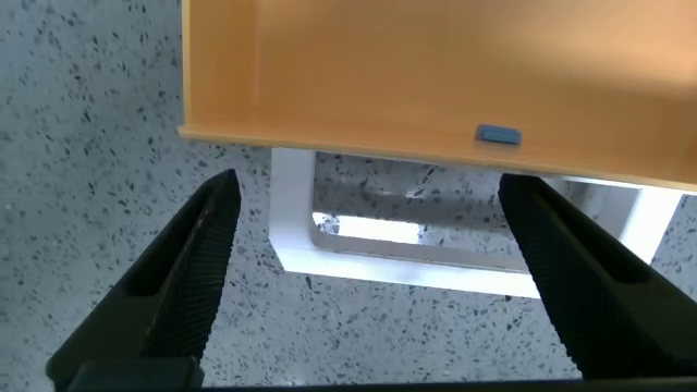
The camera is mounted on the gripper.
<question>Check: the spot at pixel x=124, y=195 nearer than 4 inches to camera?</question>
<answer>Nope</answer>
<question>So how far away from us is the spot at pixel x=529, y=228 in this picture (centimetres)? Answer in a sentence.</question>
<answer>Measured from the camera, the spot at pixel x=529, y=228 is 10.0 centimetres away.</answer>
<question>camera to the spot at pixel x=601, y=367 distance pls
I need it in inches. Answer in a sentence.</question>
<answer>From the viewpoint of this photo, the spot at pixel x=601, y=367 is 2.9 inches away.</answer>
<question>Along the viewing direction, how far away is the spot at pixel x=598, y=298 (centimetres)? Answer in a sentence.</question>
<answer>The estimated depth of the spot at pixel x=598, y=298 from the camera is 7.4 centimetres.</answer>
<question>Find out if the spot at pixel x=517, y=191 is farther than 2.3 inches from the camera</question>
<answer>Yep</answer>
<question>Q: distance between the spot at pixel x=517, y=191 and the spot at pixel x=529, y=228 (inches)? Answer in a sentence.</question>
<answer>The estimated distance from the spot at pixel x=529, y=228 to the spot at pixel x=517, y=191 is 0.5 inches.</answer>
